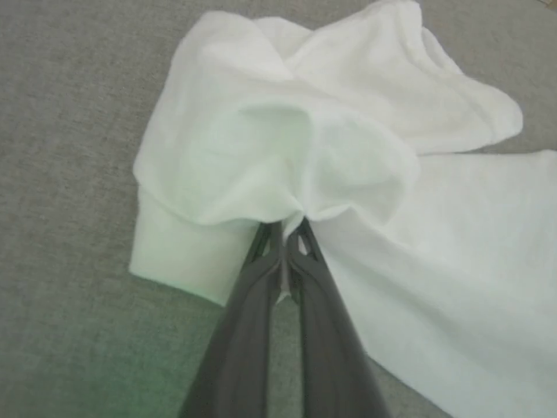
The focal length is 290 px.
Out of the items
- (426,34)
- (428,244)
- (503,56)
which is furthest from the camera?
(503,56)

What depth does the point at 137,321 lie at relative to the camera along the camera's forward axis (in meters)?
0.094

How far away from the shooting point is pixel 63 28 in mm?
117

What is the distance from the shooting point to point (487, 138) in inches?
4.74

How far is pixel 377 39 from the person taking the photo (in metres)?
0.123

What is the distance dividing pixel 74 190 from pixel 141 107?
41 millimetres

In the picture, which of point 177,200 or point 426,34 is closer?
point 177,200

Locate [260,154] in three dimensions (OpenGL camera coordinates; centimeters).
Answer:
(-0.6, 1.8, -9.2)

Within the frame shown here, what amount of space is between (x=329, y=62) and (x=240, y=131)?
6.1cm

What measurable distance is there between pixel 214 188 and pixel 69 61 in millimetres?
89

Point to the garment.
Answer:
(310,162)

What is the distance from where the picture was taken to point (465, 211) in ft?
0.395

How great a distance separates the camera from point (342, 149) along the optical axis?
3.53 inches

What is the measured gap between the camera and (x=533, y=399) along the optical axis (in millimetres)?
115

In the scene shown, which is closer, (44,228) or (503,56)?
(44,228)

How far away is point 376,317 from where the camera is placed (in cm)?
10.8

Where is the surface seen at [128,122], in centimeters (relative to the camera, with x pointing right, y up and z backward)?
(-5.9, 3.4, -10.9)
